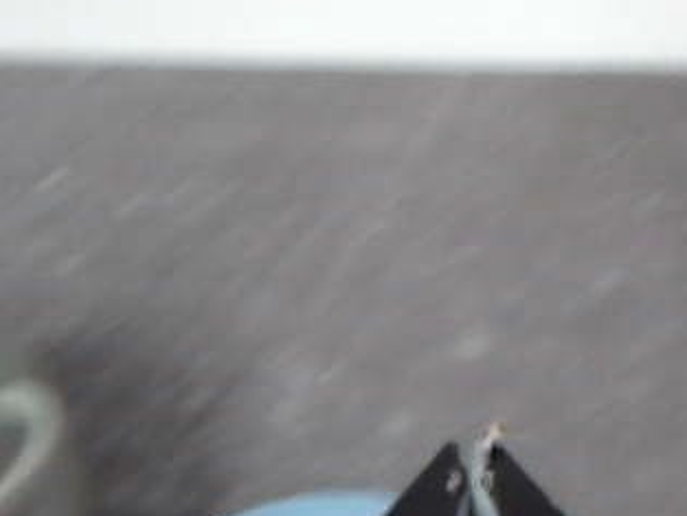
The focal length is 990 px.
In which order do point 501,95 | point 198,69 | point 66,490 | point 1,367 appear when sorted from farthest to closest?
point 198,69
point 501,95
point 66,490
point 1,367

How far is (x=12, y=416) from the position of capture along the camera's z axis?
352mm

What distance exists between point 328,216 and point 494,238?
11.2 centimetres

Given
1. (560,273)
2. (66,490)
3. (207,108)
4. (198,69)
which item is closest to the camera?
(66,490)

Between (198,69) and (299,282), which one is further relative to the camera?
(198,69)

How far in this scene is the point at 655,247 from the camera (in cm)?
55.4

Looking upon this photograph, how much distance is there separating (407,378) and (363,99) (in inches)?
12.55

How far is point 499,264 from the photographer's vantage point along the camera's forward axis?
56.5cm

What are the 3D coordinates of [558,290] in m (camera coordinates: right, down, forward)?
(0.118, 0.018, 0.535)

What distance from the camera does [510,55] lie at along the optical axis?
78.3 cm

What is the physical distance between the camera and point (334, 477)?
45.2cm

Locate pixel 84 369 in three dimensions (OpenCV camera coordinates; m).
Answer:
(-0.136, 0.060, 0.547)

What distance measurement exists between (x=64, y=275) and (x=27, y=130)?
21.6 cm

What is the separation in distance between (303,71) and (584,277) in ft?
1.180

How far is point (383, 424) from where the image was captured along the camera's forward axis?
475 mm

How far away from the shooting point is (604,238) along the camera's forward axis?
1.863 ft

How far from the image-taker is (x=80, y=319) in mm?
584

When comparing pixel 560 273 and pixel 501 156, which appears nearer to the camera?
pixel 560 273

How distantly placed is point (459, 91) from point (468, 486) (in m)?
0.662

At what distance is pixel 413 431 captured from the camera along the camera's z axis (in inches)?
18.39

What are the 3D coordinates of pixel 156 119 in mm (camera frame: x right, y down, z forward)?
(-140, -105, 780)

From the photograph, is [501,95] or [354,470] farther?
[501,95]

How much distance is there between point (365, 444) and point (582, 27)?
0.426 meters
